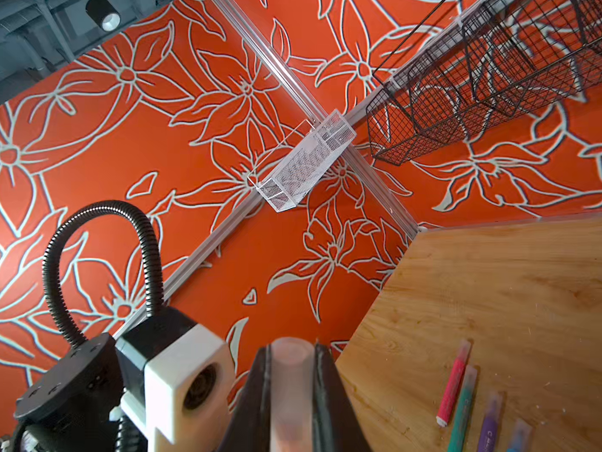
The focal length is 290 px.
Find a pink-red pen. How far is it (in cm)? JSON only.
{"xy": [451, 392], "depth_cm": 44.7}
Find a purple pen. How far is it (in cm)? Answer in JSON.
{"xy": [488, 436], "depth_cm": 37.4}
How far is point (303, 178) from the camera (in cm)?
65.3
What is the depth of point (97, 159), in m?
0.659
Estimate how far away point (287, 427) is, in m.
0.088
